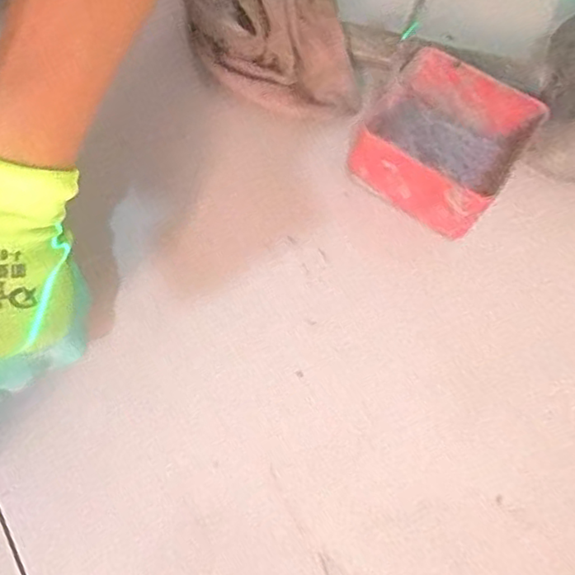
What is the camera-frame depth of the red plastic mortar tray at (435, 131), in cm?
46.0
